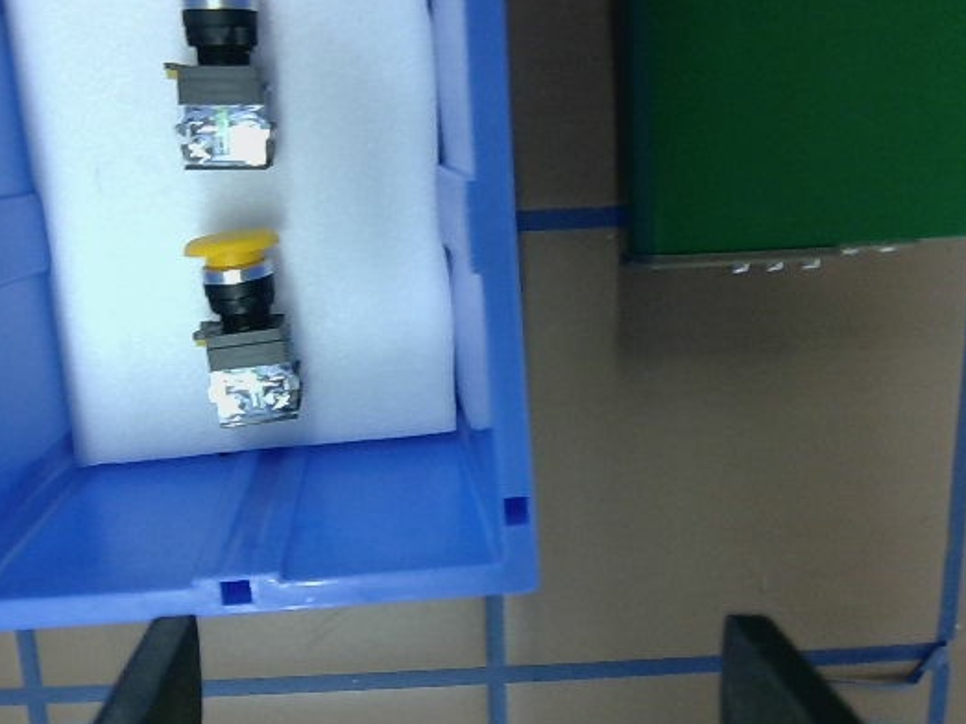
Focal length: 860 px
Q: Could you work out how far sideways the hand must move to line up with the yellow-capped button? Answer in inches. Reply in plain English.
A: The lateral shift required before the jaws line up with the yellow-capped button is 3.1 inches left.
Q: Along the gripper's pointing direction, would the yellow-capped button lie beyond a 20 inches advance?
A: No.
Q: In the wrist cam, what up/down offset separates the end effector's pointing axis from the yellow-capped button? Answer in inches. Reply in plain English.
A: In the wrist view, the vertical jog that puts the tool tip in line with the yellow-capped button is 2.6 inches up.
